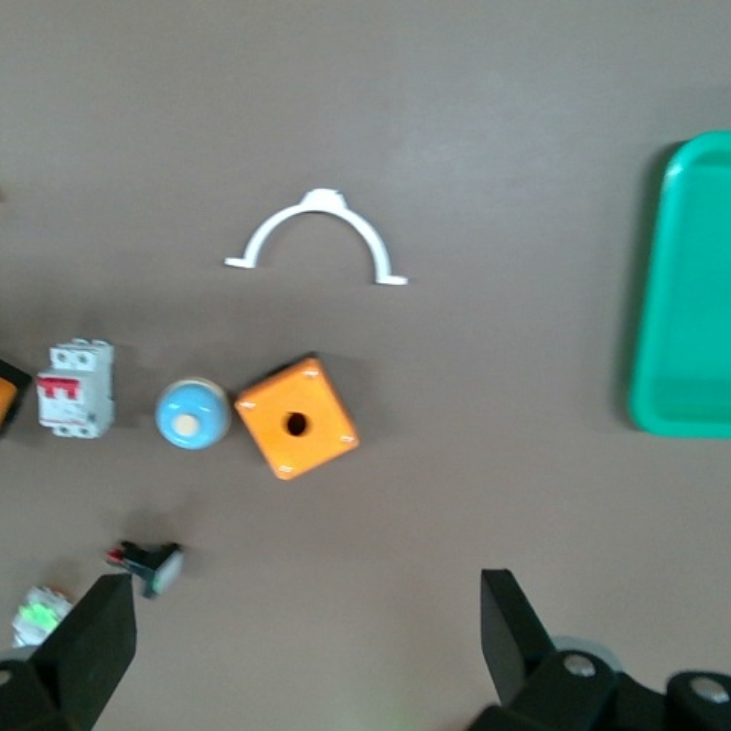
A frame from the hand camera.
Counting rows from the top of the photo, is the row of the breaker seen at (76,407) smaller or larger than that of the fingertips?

smaller

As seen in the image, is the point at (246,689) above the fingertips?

no

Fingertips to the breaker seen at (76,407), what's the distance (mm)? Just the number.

377

